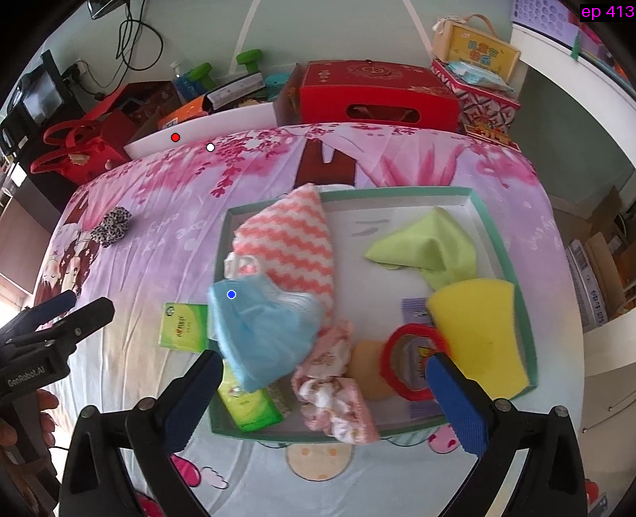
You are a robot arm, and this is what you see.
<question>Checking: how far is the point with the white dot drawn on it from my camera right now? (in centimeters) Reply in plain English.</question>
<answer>The depth is 36.2 cm.</answer>
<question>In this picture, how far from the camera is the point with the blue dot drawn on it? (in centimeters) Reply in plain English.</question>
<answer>Looks like 16.4 cm.</answer>
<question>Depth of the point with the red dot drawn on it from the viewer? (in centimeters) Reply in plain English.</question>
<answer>About 38.8 cm.</answer>
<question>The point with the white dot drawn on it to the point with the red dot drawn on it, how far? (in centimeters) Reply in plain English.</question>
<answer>About 13.4 cm apart.</answer>
